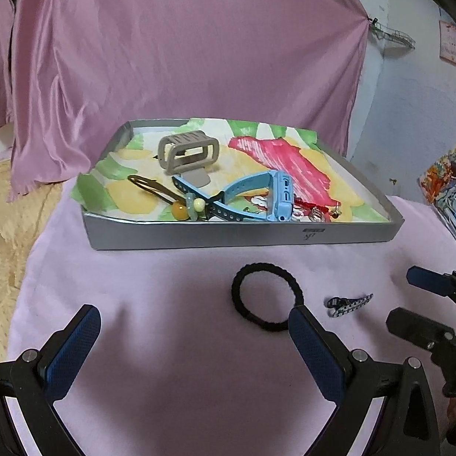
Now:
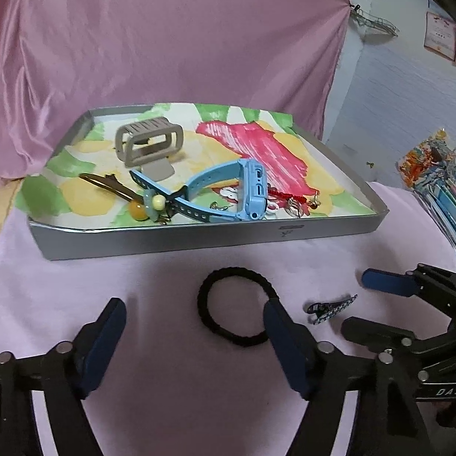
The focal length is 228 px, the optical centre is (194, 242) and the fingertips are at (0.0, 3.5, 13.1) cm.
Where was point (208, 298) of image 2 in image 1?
[240, 288]
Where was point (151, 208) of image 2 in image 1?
[193, 209]
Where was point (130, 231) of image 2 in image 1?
[178, 225]
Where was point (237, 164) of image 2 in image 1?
[267, 174]
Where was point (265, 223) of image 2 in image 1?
[291, 224]
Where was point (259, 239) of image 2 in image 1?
[285, 240]
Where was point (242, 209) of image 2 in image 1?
[271, 213]
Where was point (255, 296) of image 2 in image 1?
[281, 289]
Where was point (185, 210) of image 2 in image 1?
[221, 213]
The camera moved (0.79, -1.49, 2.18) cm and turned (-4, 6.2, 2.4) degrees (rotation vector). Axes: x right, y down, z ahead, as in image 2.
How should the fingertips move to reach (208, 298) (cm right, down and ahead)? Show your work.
In image 1: (240, 288)
Lens distortion: small
Without the rotation = (240, 288) rotated by (4, -6.2, -2.4) degrees = (216, 270)
Shift in y = 270 - 298 = -28 px
Pixels from centre = 270 - 242 = 28 px
Depth = (focal length * move down - pixels from centre * move ahead) / shift = (228 * (-1.49) - 28 * 2.18) / (-28) = (-339.72 - 61.04) / (-28) = -400.76 / (-28) = 14.3 cm
Right of the camera = (x - centre x) * depth / focal length = (208 - 194) * 14.3 / 228 = 0.9 cm
Down from the camera = (y - centre y) * depth / focal length = (298 - 242) * 14.3 / 228 = 3.5 cm
Offset = (right, down, depth) - fingertips = (0.9, 3.5, 14.3) - (0.0, 3.5, 13.1) = (0.9, 0.0, 1.2) cm
Between the fingers? maybe
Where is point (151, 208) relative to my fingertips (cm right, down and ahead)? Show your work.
In image 1: (193, 209)
Lens distortion: small
Without the rotation = (193, 209) rotated by (4, -6.2, -2.4) degrees = (166, 193)
Shift in x = 166 - 151 = 15 px
Pixels from centre = 166 - 194 = -28 px
Depth = (focal length * move right - pixels from centre * move ahead) / shift = (228 * 0.79 - (-28) * 2.18) / 15 = (180.12 - (-61.04)) / 15 = 241.16 / 15 = 16.1 cm
Right of the camera = (x - centre x) * depth / focal length = (151 - 194) * 16.1 / 228 = -3.0 cm
Down from the camera = (y - centre y) * depth / focal length = (208 - 242) * 16.1 / 228 = -2.4 cm
Offset = (right, down, depth) - fingertips = (-3.0, -2.4, 16.1) - (0.0, 3.5, 13.1) = (-3.0, -5.9, 3.0) cm
Between the fingers? no
